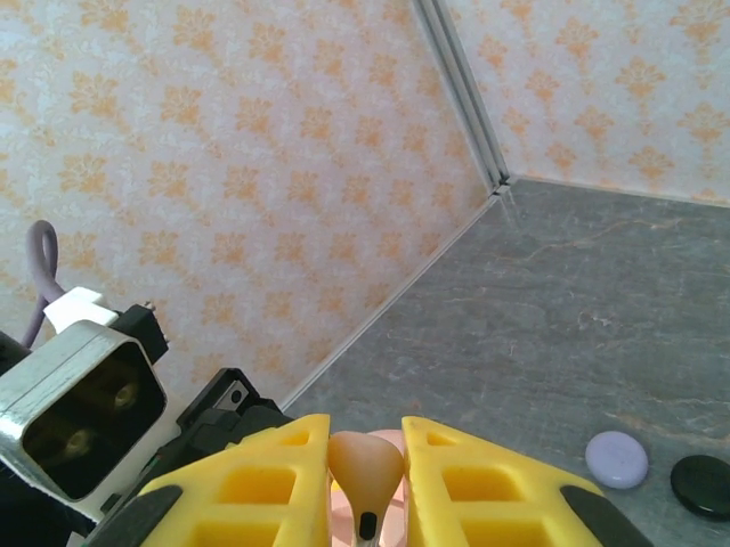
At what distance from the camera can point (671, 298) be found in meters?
0.495

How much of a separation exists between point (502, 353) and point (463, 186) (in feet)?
1.316

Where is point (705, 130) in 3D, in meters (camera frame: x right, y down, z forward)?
(0.403, -0.167, 0.530)

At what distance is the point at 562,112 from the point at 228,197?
0.510m

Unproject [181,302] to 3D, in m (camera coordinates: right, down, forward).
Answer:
(-0.267, 0.047, 0.632)

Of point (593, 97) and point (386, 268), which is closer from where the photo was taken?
point (593, 97)

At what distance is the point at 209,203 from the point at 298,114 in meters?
0.182

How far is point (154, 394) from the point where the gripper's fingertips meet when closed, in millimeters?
100

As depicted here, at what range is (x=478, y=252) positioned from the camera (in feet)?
2.350

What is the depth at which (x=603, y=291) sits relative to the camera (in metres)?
0.544

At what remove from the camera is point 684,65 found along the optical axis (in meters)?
0.499

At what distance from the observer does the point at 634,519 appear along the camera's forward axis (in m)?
0.369

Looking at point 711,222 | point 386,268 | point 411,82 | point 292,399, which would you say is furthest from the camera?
point 386,268

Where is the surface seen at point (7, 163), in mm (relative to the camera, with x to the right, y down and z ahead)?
(-401, -118, 489)

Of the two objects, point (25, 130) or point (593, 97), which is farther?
point (593, 97)

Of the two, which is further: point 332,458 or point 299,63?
point 299,63

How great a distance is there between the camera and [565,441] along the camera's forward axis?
440 millimetres

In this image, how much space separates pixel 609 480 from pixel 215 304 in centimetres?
53.3

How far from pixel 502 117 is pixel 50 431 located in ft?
2.585

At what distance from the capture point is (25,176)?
1.642ft

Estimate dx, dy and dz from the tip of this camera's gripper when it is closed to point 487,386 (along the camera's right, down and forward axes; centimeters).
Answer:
(14.0, 10.4, 43.6)

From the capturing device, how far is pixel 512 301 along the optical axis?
60.6cm

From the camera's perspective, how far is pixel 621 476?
1.247ft

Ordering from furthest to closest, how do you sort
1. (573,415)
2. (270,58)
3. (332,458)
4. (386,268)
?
(386,268) → (270,58) → (573,415) → (332,458)

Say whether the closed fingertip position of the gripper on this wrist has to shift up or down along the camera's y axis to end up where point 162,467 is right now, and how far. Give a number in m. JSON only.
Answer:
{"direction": "down", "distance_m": 0.040}

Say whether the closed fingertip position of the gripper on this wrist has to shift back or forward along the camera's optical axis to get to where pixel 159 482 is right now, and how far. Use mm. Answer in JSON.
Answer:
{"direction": "back", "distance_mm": 28}

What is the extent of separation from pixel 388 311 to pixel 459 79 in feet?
1.346
